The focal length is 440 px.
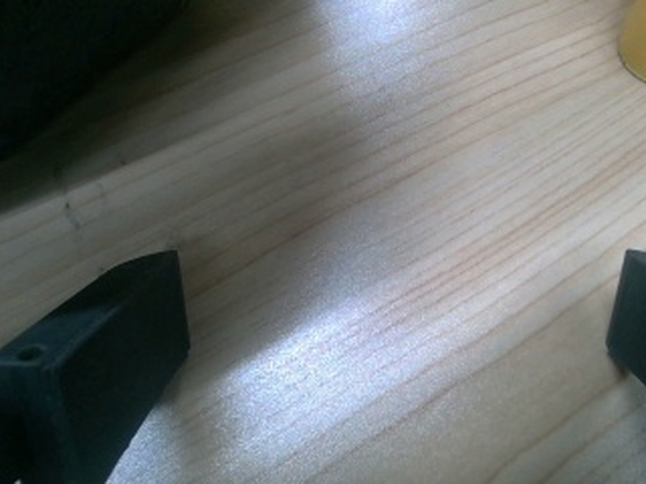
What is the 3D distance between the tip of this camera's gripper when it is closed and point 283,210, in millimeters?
32

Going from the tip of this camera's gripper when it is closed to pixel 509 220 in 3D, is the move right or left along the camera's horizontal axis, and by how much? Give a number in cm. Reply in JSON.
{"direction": "right", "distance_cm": 3.2}

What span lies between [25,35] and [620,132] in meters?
0.15

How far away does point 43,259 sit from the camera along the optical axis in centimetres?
11.4

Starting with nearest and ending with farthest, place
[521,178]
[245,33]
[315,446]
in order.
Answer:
[315,446] → [521,178] → [245,33]

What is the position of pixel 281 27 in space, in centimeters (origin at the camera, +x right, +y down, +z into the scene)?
(-1.4, -7.1, 14.6)

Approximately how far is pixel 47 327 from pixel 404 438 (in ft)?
0.23

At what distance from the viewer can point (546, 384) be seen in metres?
0.09

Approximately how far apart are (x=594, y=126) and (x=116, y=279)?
130 millimetres

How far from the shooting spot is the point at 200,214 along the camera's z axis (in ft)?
0.38

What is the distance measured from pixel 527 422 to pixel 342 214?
0.07 meters

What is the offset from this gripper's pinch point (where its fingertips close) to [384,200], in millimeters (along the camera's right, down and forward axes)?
(-1, -19, 4)

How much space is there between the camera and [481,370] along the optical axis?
0.10m

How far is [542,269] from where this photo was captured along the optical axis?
106 mm

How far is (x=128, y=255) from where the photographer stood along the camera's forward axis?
0.371ft

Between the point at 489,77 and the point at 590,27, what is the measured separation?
44 mm

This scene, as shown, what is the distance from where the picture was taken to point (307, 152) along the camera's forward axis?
0.406 ft

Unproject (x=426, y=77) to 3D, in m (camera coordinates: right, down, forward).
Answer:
(0.032, -0.051, 0.134)

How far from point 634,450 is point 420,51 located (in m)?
0.12

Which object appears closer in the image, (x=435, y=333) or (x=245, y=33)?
(x=435, y=333)

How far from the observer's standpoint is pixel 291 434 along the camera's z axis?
0.307ft

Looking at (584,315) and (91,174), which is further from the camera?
(91,174)

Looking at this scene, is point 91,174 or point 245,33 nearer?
point 91,174

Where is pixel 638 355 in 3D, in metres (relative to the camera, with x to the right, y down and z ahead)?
(0.058, 0.021, 0.076)

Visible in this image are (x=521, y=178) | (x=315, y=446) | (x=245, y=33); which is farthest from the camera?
(x=245, y=33)

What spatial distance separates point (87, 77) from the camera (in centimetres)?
11.8

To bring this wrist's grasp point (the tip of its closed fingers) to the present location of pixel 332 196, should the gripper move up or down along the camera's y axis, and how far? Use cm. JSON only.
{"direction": "up", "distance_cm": 2.0}
